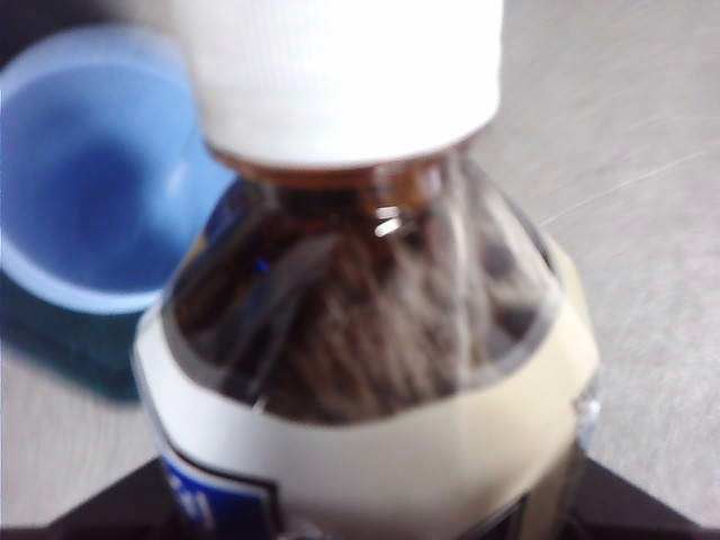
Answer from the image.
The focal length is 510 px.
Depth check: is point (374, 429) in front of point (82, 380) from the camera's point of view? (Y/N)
Y

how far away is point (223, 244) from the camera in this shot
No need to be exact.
66 millimetres

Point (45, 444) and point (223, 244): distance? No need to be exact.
233 millimetres

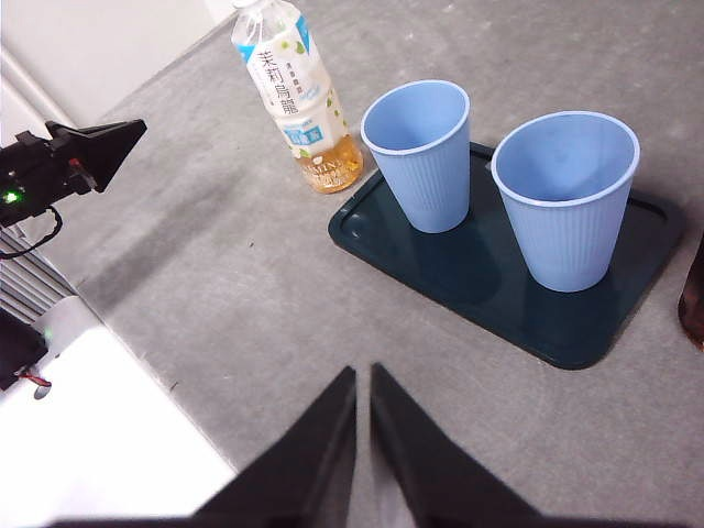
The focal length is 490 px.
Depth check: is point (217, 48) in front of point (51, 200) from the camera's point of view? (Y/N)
N

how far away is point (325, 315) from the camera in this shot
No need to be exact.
423 millimetres

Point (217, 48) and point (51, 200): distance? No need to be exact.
472 millimetres

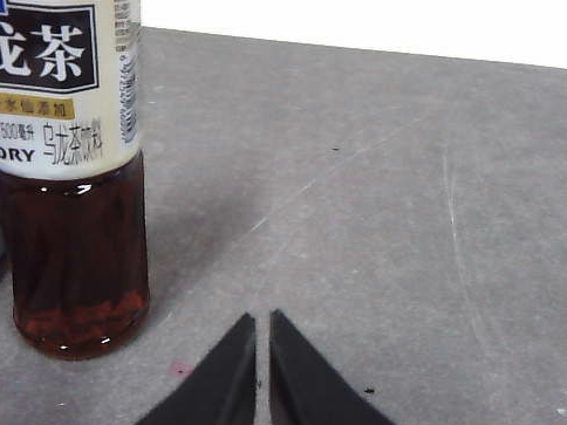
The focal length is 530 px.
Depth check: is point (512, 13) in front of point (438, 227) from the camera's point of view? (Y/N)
N

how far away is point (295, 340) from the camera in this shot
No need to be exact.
105 millimetres

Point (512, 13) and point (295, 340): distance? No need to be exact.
701 millimetres

